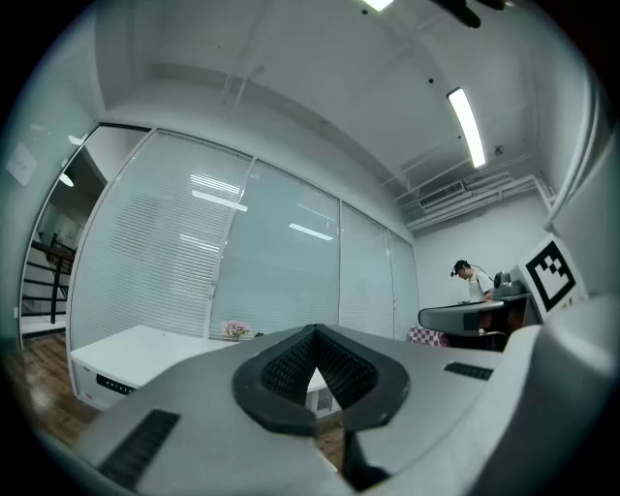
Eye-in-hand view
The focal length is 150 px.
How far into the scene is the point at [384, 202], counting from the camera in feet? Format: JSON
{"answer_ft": 8.3}
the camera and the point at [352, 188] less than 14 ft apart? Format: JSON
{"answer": true}
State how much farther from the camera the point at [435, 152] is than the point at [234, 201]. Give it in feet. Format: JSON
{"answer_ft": 2.2}
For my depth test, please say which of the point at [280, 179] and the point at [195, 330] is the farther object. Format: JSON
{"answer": "point at [280, 179]"}
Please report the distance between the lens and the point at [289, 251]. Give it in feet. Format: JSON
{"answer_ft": 4.1}
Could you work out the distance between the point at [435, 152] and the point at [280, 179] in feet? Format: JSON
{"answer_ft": 8.5}
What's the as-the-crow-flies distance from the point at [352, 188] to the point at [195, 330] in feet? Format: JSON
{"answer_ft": 7.7}
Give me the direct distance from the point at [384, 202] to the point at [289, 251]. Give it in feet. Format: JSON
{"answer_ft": 7.2}
